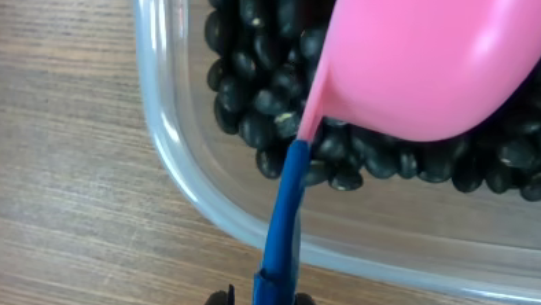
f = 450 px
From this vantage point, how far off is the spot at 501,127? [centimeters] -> about 11.7 centimeters
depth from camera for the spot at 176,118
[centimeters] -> about 10.6 centimeters
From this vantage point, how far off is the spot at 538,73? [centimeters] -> about 11.4 centimeters
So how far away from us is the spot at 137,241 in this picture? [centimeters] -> about 21.8 centimeters
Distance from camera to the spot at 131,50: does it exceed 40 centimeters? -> no
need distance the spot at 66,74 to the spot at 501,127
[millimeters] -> about 168 millimeters
